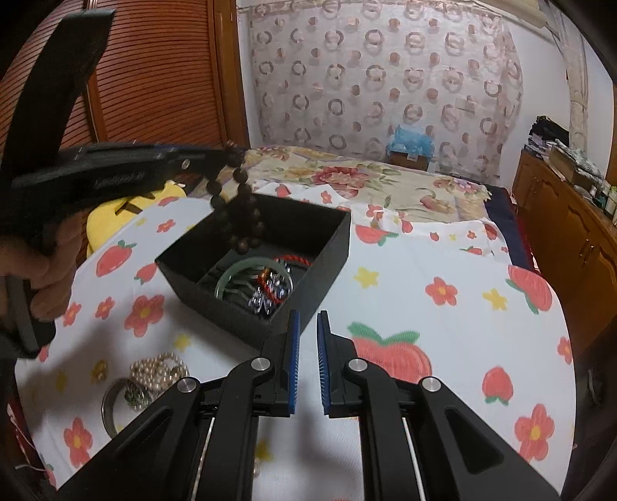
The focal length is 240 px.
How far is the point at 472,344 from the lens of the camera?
157 mm

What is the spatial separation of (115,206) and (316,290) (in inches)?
27.31

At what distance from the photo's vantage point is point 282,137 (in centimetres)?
204.1

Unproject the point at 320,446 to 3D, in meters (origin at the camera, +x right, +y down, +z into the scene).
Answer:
(0.008, 0.120, 0.118)

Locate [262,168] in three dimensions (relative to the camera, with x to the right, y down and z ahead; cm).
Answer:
(-22.9, -46.8, 113.2)

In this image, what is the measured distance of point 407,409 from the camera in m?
0.064

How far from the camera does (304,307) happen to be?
170 mm

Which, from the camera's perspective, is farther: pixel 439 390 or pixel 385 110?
pixel 385 110

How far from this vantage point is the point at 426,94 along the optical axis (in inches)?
52.41

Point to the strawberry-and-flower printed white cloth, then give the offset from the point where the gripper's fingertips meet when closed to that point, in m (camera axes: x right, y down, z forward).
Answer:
[443, 269], offset (0.143, -0.026, 0.093)

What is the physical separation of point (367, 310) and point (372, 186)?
3.053ft

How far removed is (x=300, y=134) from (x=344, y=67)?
76.4 cm

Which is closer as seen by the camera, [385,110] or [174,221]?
[174,221]

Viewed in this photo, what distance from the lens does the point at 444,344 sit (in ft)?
0.534

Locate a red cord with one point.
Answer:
[294, 259]

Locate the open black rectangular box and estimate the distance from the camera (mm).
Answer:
(319,265), 171 mm

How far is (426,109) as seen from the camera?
141.7cm

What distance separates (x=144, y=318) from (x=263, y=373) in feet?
0.653

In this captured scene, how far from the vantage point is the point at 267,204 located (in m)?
0.243

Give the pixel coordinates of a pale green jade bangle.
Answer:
(231,276)

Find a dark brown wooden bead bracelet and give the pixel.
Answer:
(239, 208)

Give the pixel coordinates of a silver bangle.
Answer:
[112,401]

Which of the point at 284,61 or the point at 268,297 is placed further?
the point at 284,61
